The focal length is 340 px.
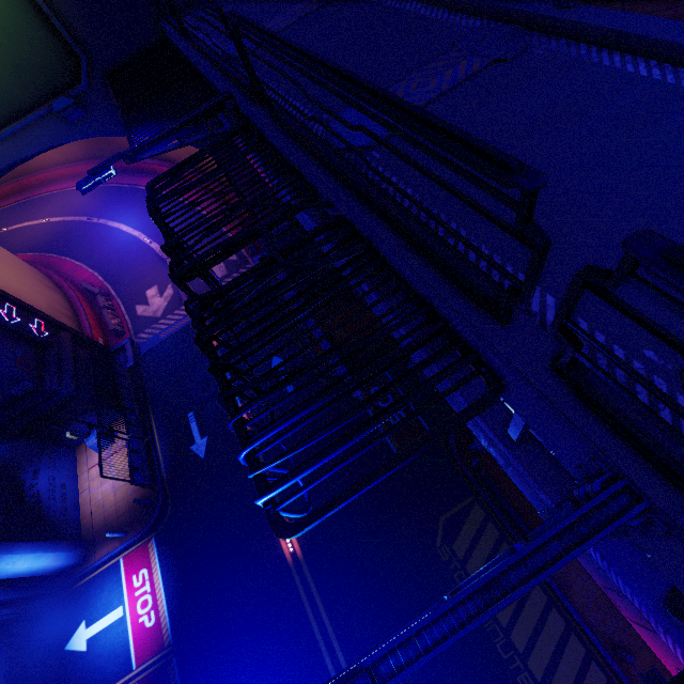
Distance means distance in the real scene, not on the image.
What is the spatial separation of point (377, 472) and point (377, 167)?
3.50m

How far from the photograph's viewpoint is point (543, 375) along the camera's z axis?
2357 millimetres

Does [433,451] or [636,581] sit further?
[433,451]

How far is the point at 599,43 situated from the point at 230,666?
64.6 ft

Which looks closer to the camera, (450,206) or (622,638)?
(450,206)

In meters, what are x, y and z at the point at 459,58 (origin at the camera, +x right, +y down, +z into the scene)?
(1.64, -3.98, 4.80)

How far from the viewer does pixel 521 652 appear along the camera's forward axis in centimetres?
1108

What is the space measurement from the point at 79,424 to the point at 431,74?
2267 cm

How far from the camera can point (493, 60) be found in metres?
4.55

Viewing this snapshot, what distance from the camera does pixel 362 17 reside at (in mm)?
6434

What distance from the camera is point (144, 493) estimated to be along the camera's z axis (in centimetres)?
1730

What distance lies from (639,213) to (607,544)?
3.49 m

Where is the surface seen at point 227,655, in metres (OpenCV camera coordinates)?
(-4.44, 12.12, 13.21)

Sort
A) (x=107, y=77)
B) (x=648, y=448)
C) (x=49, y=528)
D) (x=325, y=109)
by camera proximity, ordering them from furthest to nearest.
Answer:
(x=49, y=528) > (x=107, y=77) > (x=325, y=109) > (x=648, y=448)

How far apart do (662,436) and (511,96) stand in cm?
410

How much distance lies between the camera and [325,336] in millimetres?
3500

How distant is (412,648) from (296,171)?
17.4 feet

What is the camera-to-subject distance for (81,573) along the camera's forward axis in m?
16.2

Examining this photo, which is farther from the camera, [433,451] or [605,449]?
[433,451]

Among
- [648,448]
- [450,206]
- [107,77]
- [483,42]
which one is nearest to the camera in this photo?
[648,448]

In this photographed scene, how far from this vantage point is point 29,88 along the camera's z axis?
926 cm

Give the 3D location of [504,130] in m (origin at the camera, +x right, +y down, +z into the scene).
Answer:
(1.84, -2.39, 3.87)

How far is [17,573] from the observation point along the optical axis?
14.3m
